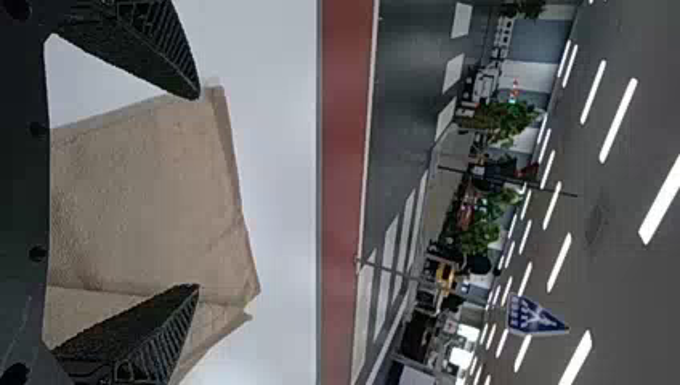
The distance of the surface at (578, 183) from the surface at (68, 89) is about 7.85 m.
The distance of the surface at (335, 166) from the surface at (643, 188) is about 3.61 m.
The distance of the surface at (360, 119) from the surface at (488, 132) is about 6.53 m.
